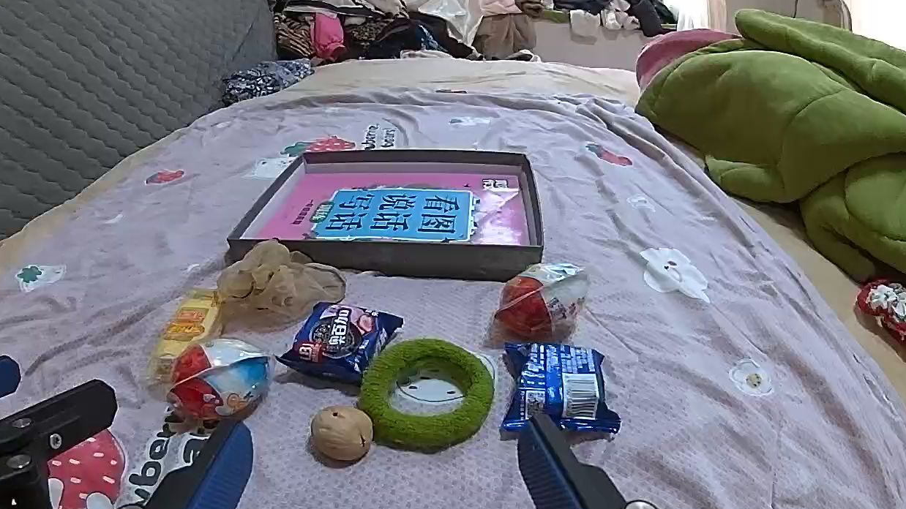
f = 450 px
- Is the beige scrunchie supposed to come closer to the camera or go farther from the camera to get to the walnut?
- Closer
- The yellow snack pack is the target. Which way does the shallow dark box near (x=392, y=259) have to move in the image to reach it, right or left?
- Left
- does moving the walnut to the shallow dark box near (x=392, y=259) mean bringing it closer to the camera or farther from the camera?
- Farther
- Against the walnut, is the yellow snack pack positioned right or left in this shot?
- Left
